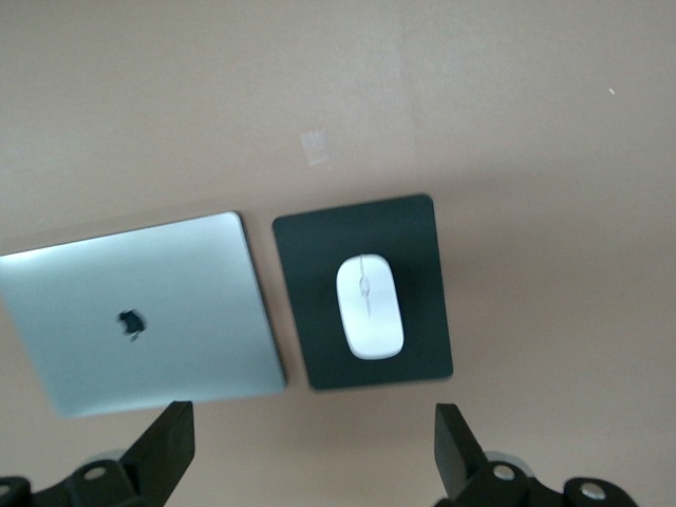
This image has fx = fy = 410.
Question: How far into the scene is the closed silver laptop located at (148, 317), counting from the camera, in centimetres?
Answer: 45.3 centimetres, roughly.

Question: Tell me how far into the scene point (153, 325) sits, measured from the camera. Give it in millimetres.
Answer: Looks like 456 millimetres.

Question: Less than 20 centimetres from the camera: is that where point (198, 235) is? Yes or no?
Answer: no

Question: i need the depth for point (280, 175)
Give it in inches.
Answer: Close to 15.8 inches.

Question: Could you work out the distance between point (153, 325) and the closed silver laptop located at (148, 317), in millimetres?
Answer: Around 11 millimetres, point to point.

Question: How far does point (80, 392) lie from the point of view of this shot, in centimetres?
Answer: About 49.8 centimetres.

